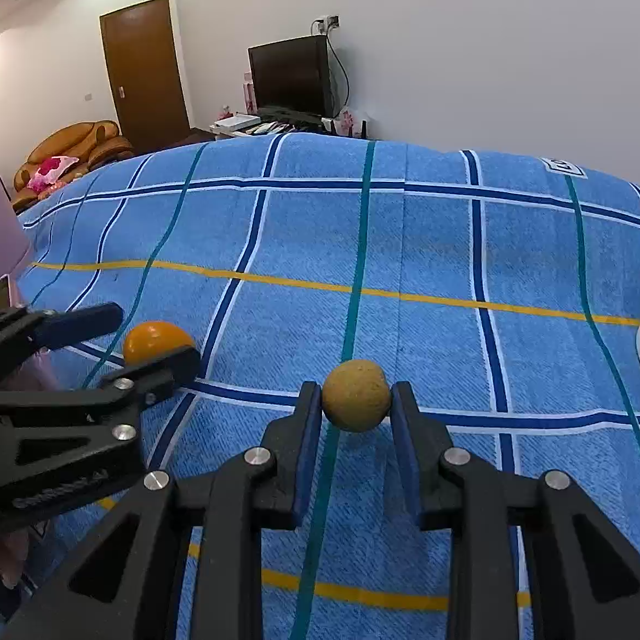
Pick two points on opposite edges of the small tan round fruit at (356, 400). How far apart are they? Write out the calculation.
True span ≈ 2.6 cm
Edge pixels: (356, 359), (356, 432)
Span in the image = 432 - 359 = 73 px
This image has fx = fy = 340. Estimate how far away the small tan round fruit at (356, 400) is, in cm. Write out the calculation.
Depth = focal length · true span / span in the image = 340 · 2.6 / 73 = 12.1 cm
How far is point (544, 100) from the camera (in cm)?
81.6
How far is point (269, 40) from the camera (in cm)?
164.4
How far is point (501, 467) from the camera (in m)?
0.119
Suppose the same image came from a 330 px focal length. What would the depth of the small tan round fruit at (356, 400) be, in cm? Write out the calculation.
Depth = focal length · true span / span in the image = 330 · 2.6 / 73 = 11.8 cm
